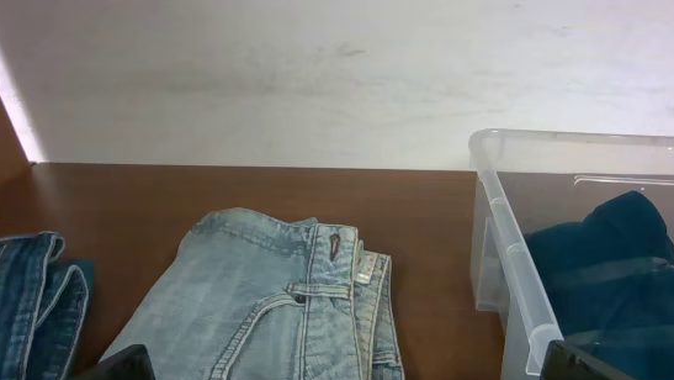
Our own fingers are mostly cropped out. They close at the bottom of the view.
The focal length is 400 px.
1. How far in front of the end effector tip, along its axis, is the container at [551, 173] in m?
0.272 m
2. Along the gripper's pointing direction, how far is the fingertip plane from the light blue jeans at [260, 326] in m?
0.161 m
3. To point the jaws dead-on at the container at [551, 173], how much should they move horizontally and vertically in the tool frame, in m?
right: 0.181 m, then down: 0.045 m
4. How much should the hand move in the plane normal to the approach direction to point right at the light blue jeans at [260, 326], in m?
left: 0.066 m, then down: 0.126 m
